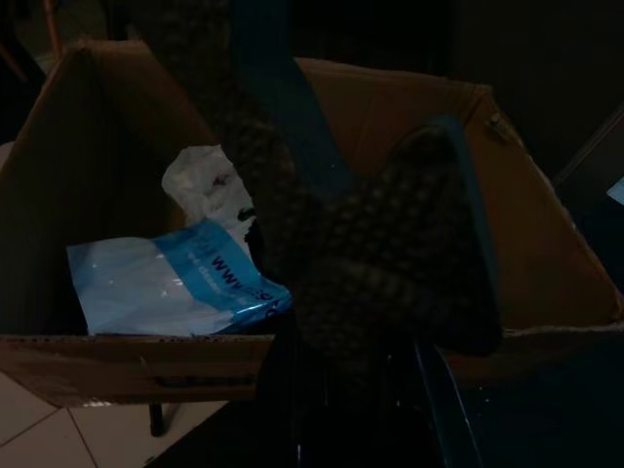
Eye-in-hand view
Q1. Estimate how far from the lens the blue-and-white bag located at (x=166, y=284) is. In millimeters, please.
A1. 349

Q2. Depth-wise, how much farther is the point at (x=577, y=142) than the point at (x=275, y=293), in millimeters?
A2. 236

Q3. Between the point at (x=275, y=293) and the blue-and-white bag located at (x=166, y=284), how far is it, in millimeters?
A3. 106

